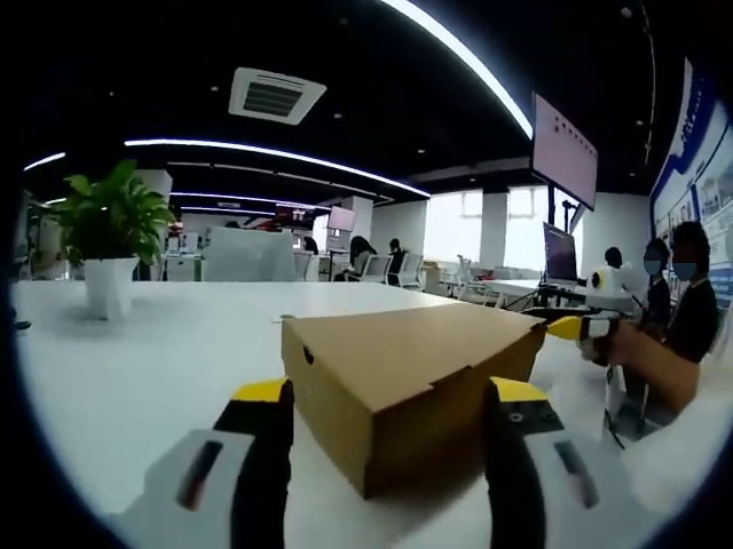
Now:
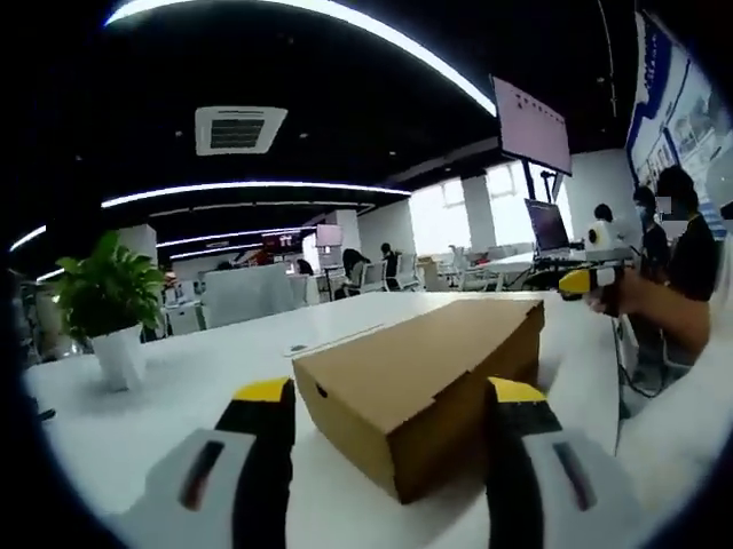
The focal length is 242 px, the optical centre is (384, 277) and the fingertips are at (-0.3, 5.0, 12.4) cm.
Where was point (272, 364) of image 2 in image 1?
[260, 331]
